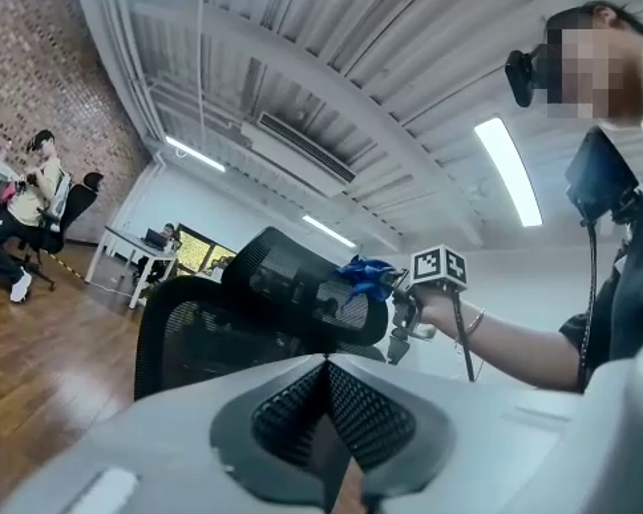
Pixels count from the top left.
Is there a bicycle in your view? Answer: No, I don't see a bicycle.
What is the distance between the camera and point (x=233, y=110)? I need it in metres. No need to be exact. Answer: 2.3 m
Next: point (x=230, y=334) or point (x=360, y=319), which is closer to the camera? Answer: Point (x=230, y=334)
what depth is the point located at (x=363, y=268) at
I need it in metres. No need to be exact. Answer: 0.5 m
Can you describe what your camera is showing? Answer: A person wearing a head-mounted device reaches out with a hand-held device bearing a marker cube, next to a dark mesh office chair, in a room with a brick wall and other people in the background.
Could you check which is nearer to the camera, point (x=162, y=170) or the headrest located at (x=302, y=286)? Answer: The headrest located at (x=302, y=286)
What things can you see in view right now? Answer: I can see gripper jaws, dark office chairs, a blue object, a black-and-white marker cube, a white table, ceiling lights and several people.
